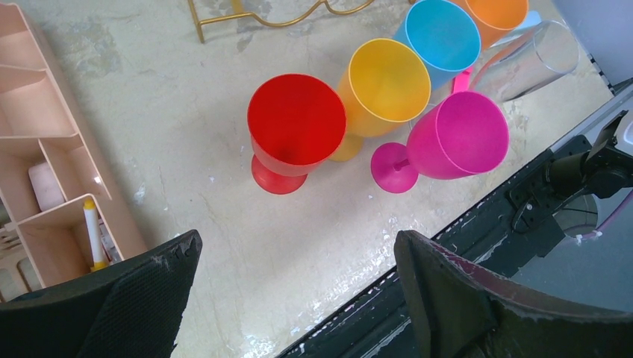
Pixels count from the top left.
Is the compartment organiser located at <33, 115> to the right or left of the gripper in the image?

left

Tell me whether the compartment organiser located at <33, 115> is left or right of the red cup located at <297, 121> in the image.

left

When the red cup located at <297, 121> is moved to the blue cup located at <438, 31>, does it go right or left in the photo?

right

Down or up in the picture: which way must the red cup located at <297, 121> go to end up at the blue cup located at <438, 31>?

up

